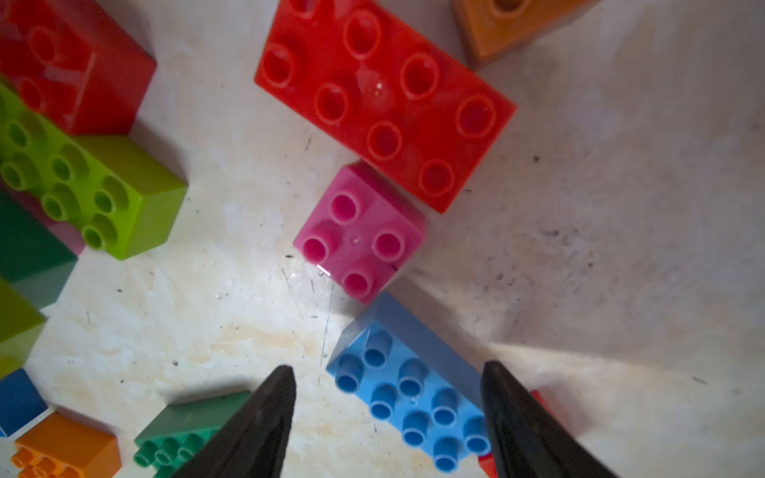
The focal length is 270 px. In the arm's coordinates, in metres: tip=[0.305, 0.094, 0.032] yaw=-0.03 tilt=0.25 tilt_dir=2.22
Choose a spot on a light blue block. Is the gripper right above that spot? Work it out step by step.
Light blue block: at (409, 396)
Going straight down, the gripper lands at: (387, 379)
Error right in the image: about 0.008 m
Error up in the image: about -0.002 m
Image right, in the arm's axes = (cos(yaw), sin(yaw)) = (cos(-0.03), sin(-0.03)) = (1.000, -0.030)
Image up, in the arm's axes = (-sin(yaw), cos(yaw)) = (0.030, 1.000)
Move = error right * image right + error up * image up = 0.008 * (1.000, -0.030) + (-0.002) * (0.030, 1.000) = (0.008, -0.002) m
New position = tip + move = (0.305, 0.094) + (0.008, -0.002) = (0.313, 0.092) m
Distance to move = sqrt(0.008^2 + (-0.002)^2) = 0.008 m
Lined up (within 0.02 m)? 0.008 < 0.02, so yes
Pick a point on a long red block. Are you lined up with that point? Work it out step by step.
Long red block: at (385, 95)
Going straight down, the gripper lands at: (387, 379)
Error right in the image: about -0.001 m
Error up in the image: about 0.088 m
Image right, in the arm's axes = (cos(yaw), sin(yaw)) = (cos(-0.03), sin(-0.03)) = (1.000, -0.030)
Image up, in the arm's axes = (-sin(yaw), cos(yaw)) = (0.030, 1.000)
Move = error right * image right + error up * image up = -0.001 * (1.000, -0.030) + 0.088 * (0.030, 1.000) = (0.002, 0.088) m
New position = tip + move = (0.305, 0.094) + (0.002, 0.088) = (0.307, 0.182) m
Distance to move = sqrt(0.002^2 + 0.088^2) = 0.088 m
Lined up (within 0.02 m)? 0.088 >= 0.02, so no
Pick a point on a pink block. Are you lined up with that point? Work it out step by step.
Pink block: at (360, 231)
Going straight down, the gripper lands at: (387, 379)
Error right in the image: about -0.009 m
Error up in the image: about 0.053 m
Image right, in the arm's axes = (cos(yaw), sin(yaw)) = (cos(-0.03), sin(-0.03)) = (1.000, -0.030)
Image up, in the arm's axes = (-sin(yaw), cos(yaw)) = (0.030, 1.000)
Move = error right * image right + error up * image up = -0.009 * (1.000, -0.030) + 0.053 * (0.030, 1.000) = (-0.007, 0.053) m
New position = tip + move = (0.305, 0.094) + (-0.007, 0.053) = (0.298, 0.147) m
Distance to move = sqrt((-0.007)^2 + 0.053^2) = 0.053 m
Lined up (within 0.02 m)? 0.053 >= 0.02, so no
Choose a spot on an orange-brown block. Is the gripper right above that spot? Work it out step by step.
Orange-brown block: at (509, 25)
Going straight down, the gripper lands at: (387, 379)
Error right in the image: about 0.028 m
Error up in the image: about 0.101 m
Image right, in the arm's axes = (cos(yaw), sin(yaw)) = (cos(-0.03), sin(-0.03)) = (1.000, -0.030)
Image up, in the arm's axes = (-sin(yaw), cos(yaw)) = (0.030, 1.000)
Move = error right * image right + error up * image up = 0.028 * (1.000, -0.030) + 0.101 * (0.030, 1.000) = (0.031, 0.100) m
New position = tip + move = (0.305, 0.094) + (0.031, 0.100) = (0.336, 0.194) m
Distance to move = sqrt(0.031^2 + 0.100^2) = 0.105 m
Lined up (within 0.02 m)? 0.105 >= 0.02, so no
